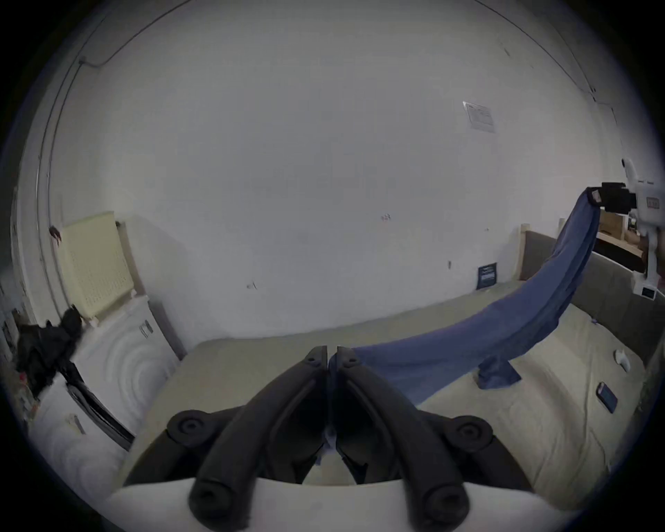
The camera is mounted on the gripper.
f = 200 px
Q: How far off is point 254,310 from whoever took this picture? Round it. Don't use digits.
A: Eighty-nine centimetres.
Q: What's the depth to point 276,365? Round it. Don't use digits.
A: Seventy centimetres.
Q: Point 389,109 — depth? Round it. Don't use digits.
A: Sixty-five centimetres.
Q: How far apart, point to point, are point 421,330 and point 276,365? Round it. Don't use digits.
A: Sixty-one centimetres.
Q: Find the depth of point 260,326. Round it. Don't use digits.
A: Ninety-two centimetres.
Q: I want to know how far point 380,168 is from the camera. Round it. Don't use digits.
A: Seventy-four centimetres.
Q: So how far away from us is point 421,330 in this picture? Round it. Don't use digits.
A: Seventy-five centimetres.
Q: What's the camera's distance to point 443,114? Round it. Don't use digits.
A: Sixty-six centimetres.
